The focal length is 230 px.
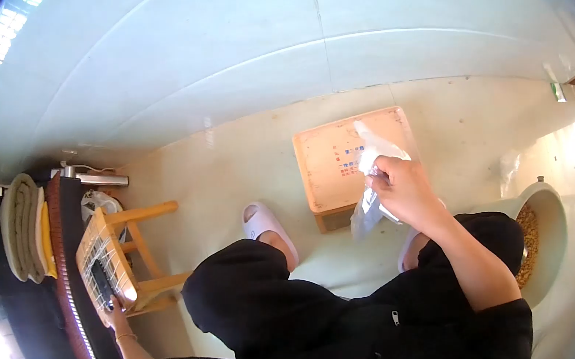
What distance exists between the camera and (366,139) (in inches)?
13.80

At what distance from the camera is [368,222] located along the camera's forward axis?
34.5cm

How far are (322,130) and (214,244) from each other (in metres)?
0.564

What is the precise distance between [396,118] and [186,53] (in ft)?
2.068

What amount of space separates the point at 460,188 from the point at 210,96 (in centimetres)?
85.7

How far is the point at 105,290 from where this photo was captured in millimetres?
459

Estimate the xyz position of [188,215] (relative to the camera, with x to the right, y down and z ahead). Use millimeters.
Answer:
(-401, 145, 851)

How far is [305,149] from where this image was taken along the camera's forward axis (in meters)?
0.629

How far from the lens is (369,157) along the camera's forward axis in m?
0.329

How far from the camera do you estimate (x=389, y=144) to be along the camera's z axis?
0.364m

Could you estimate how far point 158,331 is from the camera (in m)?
0.779

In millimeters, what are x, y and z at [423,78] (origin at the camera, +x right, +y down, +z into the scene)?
(495, -378, 661)

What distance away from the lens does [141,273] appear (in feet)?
2.886

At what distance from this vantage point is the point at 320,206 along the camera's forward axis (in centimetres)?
59.9

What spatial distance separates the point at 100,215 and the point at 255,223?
49.7cm

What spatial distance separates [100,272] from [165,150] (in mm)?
602

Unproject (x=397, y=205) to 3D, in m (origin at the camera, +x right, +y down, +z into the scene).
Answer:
(0.136, 0.032, 0.256)

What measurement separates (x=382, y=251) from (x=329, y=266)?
18.2 cm
